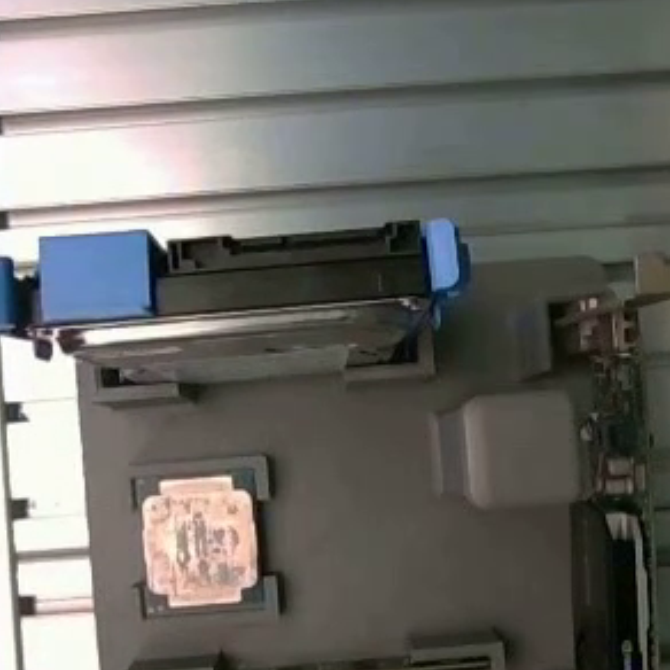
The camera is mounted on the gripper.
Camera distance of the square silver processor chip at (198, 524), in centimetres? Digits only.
35.0
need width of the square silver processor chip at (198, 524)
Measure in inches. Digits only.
1.7
